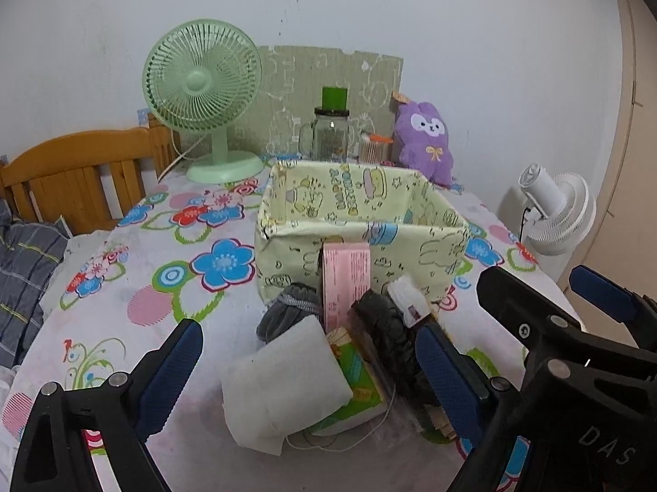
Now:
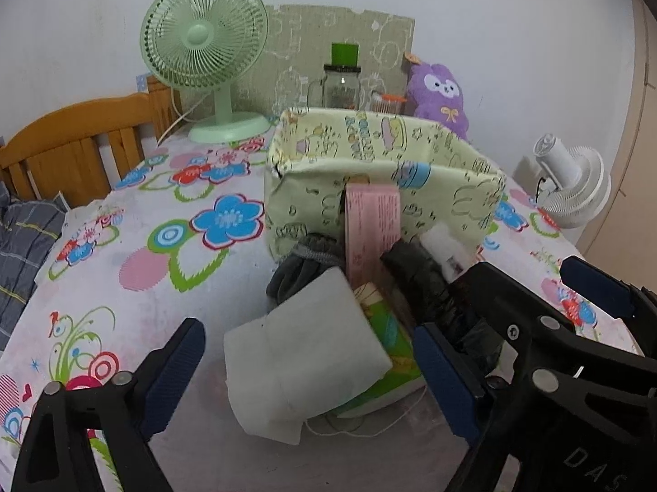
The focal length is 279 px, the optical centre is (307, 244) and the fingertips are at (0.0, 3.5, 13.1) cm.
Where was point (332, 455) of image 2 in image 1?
[308, 465]
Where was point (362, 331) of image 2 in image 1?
[331, 367]
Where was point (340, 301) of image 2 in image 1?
[315, 343]
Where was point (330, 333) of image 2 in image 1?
[305, 369]
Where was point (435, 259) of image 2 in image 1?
[398, 307]
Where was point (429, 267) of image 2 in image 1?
[391, 315]
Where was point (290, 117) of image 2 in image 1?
[280, 170]
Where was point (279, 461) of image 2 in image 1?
[265, 469]
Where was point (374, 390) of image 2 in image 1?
[340, 414]
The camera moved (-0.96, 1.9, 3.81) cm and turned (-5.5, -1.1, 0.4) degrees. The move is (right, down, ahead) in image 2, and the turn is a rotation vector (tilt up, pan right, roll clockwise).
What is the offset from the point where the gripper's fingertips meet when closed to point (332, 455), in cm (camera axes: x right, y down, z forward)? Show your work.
Same point in image 1: (308, 465)
Lens distortion: too large to triangulate
Estimated depth ≈ 12.6 cm
Right of the camera ≈ 1.4 cm
Down from the camera ≈ 12.1 cm
From the fingertips = (right, down, depth) − fingertips = (1.4, 12.1, 12.6) − (0.0, 3.5, 13.1) = (1.4, 8.6, -0.5) cm
Is that point where the fingertips would close? no
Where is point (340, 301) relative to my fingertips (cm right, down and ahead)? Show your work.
Same point in image 1: (315, 343)
Lens distortion: too large to triangulate
Estimated depth ≈ 14.5 cm
Right of the camera = (x − centre x) × depth ÷ focal length = (340 − 307) × 14.5 ÷ 279 = 1.7 cm
Down from the camera = (y − centre y) × depth ÷ focal length = (301 − 244) × 14.5 ÷ 279 = 3.0 cm
From the fingertips = (right, down, depth) − fingertips = (1.7, 3.0, 14.5) − (0.0, 3.5, 13.1) = (1.7, -0.5, 1.4) cm
Is that point where the fingertips would close? maybe
